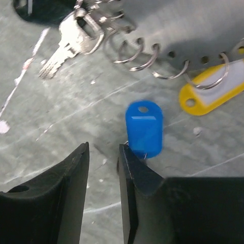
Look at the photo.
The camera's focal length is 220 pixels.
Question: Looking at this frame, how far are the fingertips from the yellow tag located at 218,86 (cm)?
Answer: The yellow tag located at 218,86 lies roughly 8.0 cm from the fingertips.

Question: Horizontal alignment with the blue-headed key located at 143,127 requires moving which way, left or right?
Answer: With respect to the fingers, the blue-headed key located at 143,127 is located on the right.

